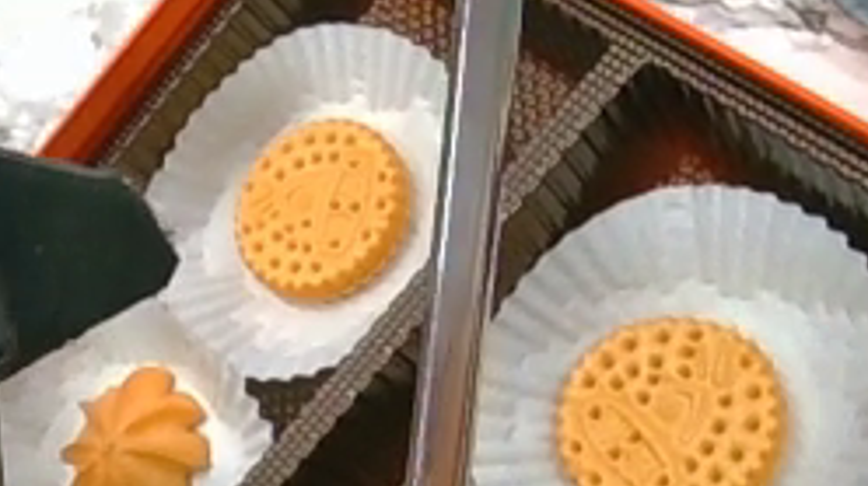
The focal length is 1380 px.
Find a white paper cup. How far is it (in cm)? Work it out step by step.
Location: (355, 71)
Edges: (189, 330), (425, 52)
Size in pixels = √((425 − 189)² + (330 − 52)²) = 365 px
Actual size ≈ 9.5 cm
Depth = focal length × actual size ÷ size in pixels = 1380 × 9.5 ÷ 365 = 35.9 cm
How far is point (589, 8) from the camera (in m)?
0.295
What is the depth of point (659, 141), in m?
0.302
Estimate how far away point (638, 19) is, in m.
0.284
